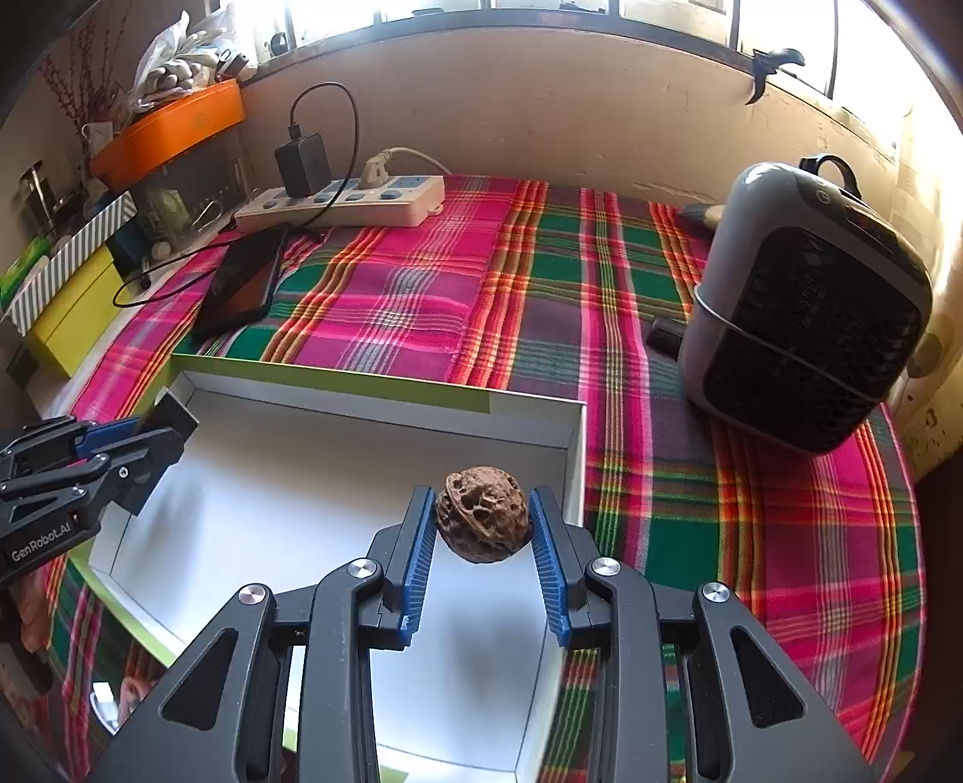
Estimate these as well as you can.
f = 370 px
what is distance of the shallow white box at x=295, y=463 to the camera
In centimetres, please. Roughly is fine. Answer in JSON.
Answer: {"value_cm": 16}
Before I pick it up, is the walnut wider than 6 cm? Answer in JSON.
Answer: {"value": false}
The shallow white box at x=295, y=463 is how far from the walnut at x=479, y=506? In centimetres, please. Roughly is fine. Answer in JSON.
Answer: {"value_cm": 11}
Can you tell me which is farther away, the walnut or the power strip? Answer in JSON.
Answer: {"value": "power strip"}
